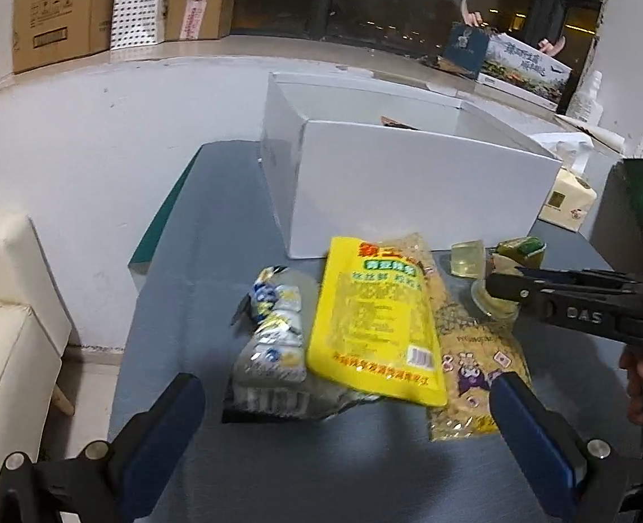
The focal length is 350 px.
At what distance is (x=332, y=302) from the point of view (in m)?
0.20

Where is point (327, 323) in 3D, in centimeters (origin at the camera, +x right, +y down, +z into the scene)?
(0.3, 3.5, 19.2)

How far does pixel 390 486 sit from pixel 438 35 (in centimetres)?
113.8

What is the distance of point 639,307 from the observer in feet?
0.41

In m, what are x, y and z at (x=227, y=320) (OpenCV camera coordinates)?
(-0.066, 0.041, 0.233)

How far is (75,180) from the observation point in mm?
478

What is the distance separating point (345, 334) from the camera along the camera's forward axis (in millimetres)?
192

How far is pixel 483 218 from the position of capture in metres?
0.32

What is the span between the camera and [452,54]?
0.82m

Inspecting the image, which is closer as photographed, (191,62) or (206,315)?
(206,315)

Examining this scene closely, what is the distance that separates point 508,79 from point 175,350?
951mm

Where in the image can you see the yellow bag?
[372, 318]

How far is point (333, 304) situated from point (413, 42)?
1010 mm

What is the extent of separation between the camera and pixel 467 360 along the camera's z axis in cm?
21.0

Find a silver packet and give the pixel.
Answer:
(273, 335)

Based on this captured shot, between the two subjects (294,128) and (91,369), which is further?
(91,369)

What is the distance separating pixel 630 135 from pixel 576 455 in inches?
36.86

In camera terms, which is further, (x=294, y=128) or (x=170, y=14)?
(x=170, y=14)

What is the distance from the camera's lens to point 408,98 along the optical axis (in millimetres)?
427
